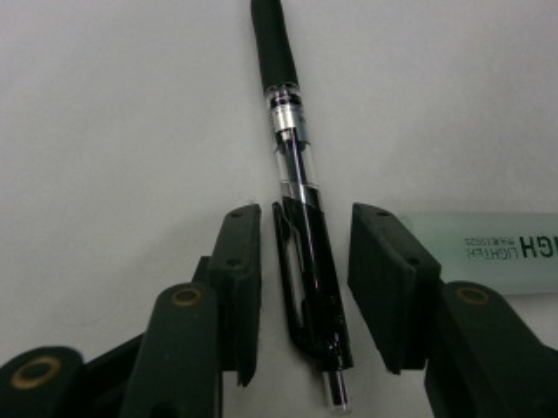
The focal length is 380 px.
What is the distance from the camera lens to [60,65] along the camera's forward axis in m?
0.126

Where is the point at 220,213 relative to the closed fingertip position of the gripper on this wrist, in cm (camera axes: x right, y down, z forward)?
(-2.7, -0.6, 0.4)

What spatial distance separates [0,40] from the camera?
126 mm

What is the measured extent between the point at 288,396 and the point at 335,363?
0.017 meters

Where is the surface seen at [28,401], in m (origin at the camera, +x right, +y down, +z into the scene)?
(-0.033, 0.025, 0.049)

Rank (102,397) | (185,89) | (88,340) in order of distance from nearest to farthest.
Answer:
(102,397)
(88,340)
(185,89)

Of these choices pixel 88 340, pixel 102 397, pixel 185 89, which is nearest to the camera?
pixel 102 397

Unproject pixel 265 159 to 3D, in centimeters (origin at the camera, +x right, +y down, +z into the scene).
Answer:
(-0.4, -1.6, 12.5)

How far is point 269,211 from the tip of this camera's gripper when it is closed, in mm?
15

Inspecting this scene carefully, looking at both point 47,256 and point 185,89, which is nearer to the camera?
point 47,256

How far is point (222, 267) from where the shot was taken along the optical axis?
0.070 metres

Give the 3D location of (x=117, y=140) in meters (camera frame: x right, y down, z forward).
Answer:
(-0.052, -0.022, 0.121)

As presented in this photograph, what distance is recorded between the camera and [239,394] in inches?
4.06

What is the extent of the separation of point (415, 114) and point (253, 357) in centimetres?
10.5

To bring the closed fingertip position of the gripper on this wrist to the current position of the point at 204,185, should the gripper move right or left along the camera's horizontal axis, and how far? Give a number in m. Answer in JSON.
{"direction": "left", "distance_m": 0.032}

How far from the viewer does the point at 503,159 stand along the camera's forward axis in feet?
0.449

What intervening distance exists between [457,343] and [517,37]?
149mm

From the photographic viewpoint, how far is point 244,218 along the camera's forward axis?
0.090 m

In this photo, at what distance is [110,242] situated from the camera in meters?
0.111

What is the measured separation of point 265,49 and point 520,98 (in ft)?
0.328

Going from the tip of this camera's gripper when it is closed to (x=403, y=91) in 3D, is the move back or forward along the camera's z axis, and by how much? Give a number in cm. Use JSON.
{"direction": "forward", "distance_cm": 2.6}

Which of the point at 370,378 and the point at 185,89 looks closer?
the point at 370,378

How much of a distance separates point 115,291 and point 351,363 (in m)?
0.069

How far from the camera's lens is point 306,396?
0.346 ft

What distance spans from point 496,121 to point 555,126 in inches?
0.96

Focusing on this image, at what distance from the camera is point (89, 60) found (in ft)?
0.419
